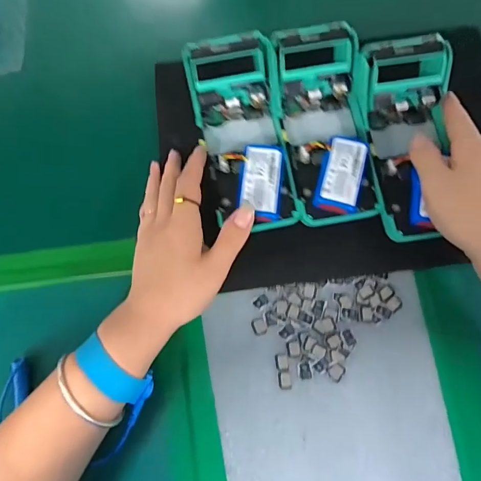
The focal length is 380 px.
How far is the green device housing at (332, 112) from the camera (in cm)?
34.1
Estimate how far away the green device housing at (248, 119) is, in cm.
34.1
